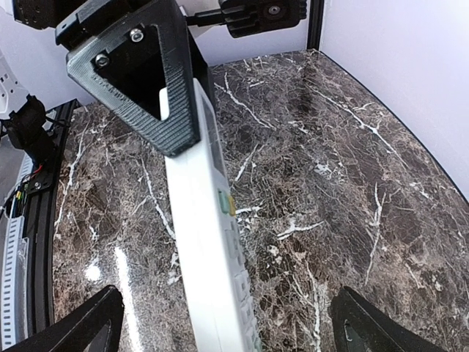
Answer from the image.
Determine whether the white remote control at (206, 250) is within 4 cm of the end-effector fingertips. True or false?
True
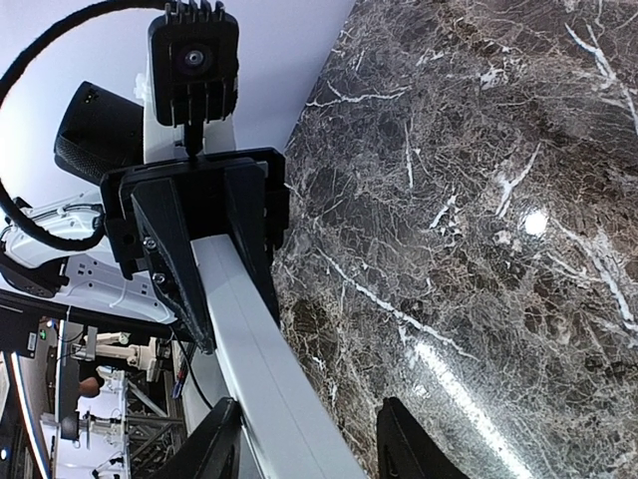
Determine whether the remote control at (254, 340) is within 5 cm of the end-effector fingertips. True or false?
True
